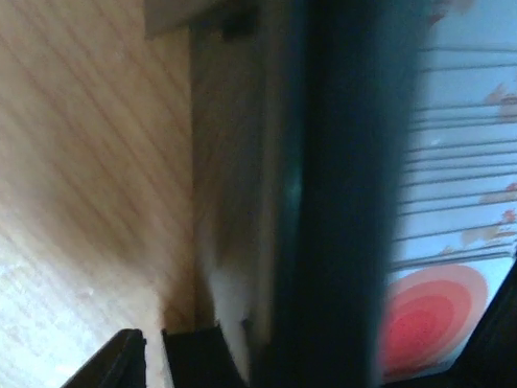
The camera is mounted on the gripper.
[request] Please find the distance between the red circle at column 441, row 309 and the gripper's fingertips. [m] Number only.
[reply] 0.082
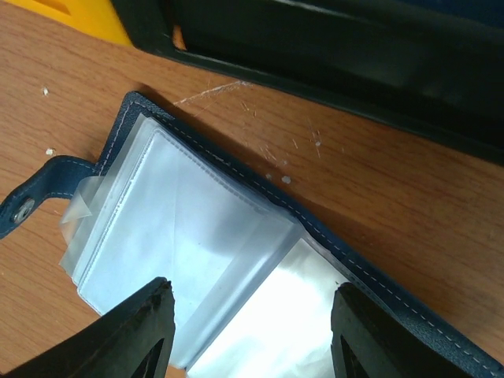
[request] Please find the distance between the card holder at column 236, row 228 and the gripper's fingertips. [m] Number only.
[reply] 0.024
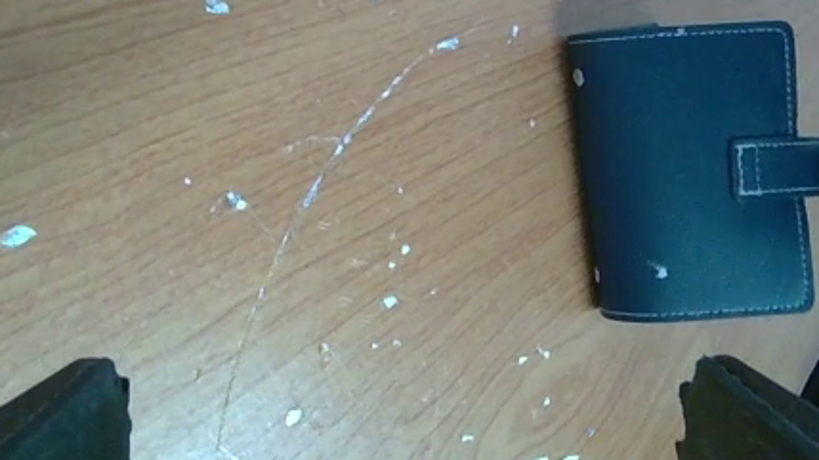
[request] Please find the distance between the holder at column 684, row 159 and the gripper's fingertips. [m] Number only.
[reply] 0.204
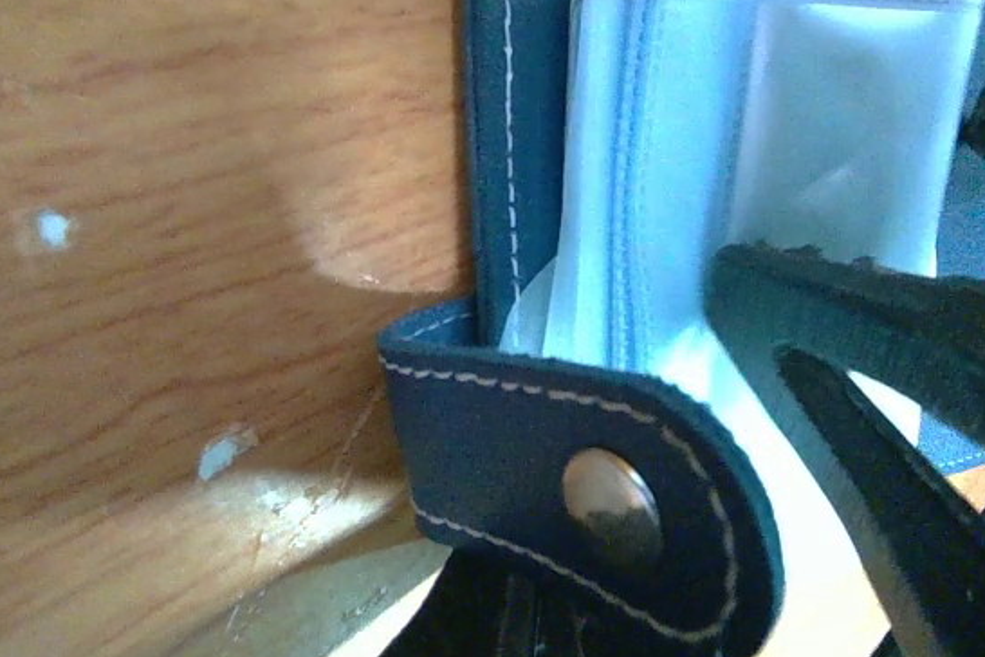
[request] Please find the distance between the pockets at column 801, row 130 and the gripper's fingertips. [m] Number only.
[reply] 0.064
